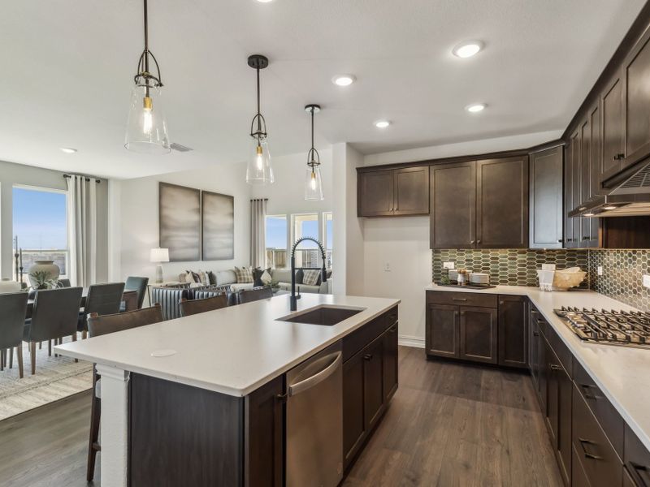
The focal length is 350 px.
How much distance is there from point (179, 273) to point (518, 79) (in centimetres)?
698

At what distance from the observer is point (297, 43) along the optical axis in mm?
2202

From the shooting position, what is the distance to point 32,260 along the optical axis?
5448mm

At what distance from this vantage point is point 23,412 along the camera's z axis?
9.24 feet

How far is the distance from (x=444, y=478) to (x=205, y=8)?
9.81 feet

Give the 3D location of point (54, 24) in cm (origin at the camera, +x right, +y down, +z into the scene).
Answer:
(-156, -126, 196)

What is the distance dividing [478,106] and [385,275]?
2437 millimetres

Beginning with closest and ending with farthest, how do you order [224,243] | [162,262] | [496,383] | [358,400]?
[358,400] < [496,383] < [162,262] < [224,243]

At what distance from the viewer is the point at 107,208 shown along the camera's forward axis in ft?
20.9

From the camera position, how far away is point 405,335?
4867 mm

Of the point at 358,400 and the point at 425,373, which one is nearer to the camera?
the point at 358,400

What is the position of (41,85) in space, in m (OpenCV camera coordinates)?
(-2.23, -1.24, 2.67)

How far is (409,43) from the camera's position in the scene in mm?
2230

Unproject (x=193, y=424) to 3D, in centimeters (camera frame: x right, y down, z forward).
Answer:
(-49, 68, 130)

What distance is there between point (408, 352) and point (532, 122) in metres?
3.00

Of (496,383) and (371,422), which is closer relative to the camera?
(371,422)

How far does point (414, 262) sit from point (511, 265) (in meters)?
1.14

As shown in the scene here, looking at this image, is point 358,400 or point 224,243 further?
point 224,243

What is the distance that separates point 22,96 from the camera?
286 cm

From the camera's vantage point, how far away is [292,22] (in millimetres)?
1990

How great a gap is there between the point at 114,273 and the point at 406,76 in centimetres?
611

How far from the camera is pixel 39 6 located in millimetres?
1811

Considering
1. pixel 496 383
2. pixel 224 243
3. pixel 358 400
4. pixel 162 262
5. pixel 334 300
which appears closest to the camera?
pixel 358 400
